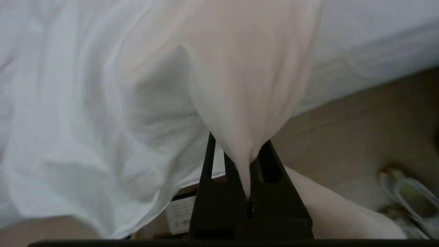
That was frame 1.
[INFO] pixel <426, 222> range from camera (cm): 68.7
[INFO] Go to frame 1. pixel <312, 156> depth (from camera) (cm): 85.6
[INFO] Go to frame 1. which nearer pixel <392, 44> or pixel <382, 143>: pixel <392, 44>
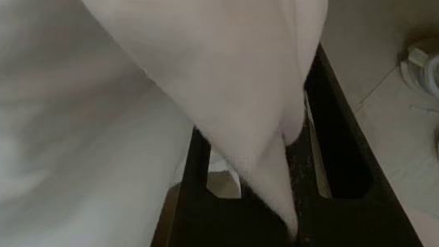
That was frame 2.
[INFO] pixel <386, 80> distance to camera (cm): 86.6
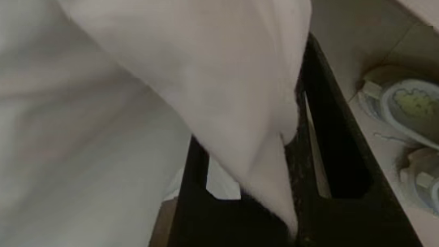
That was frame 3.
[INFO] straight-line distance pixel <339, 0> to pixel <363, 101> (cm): 16.8
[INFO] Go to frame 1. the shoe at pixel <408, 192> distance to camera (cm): 71.6
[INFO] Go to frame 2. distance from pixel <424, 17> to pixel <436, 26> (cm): 2.5
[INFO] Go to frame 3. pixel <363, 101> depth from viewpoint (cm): 85.4
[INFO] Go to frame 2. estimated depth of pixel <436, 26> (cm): 84.2
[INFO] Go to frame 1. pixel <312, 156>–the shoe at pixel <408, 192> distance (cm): 30.9
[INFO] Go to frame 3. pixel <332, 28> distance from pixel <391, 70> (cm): 11.8
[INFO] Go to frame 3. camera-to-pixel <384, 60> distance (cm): 85.7
